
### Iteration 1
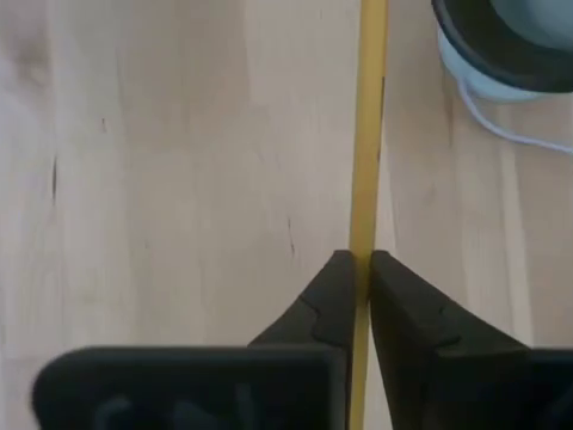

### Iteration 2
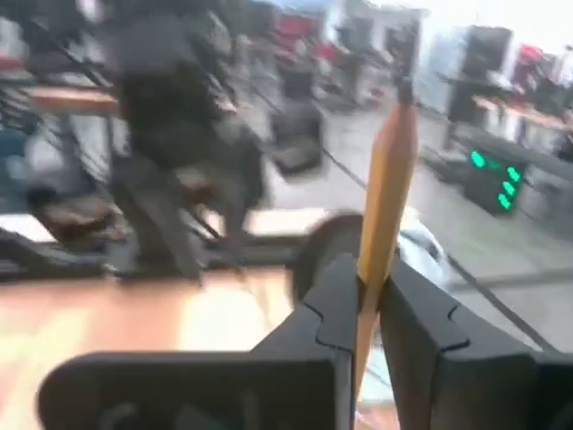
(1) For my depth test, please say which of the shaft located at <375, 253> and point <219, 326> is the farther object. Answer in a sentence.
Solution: Checking the shaft located at <375, 253> against point <219, 326>, the farther from the camera turns out to be point <219, 326>.
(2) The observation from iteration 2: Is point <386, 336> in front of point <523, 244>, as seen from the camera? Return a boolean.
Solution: true
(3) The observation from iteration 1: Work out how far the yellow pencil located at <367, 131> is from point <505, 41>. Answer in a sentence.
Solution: A straight line from the yellow pencil located at <367, 131> to point <505, 41> would be 124 mm long.
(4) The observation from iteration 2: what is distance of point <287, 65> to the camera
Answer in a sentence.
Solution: Measured from the camera, point <287, 65> is 4674 mm away.
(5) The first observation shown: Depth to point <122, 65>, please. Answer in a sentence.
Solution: The estimated depth of point <122, 65> from the camera is 287 mm.
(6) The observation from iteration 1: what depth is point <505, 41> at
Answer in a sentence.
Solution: Along the camera's viewing axis, point <505, 41> is 171 mm out.
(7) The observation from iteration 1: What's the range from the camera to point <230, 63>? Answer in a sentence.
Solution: The distance from the camera to point <230, 63> is 282 mm.
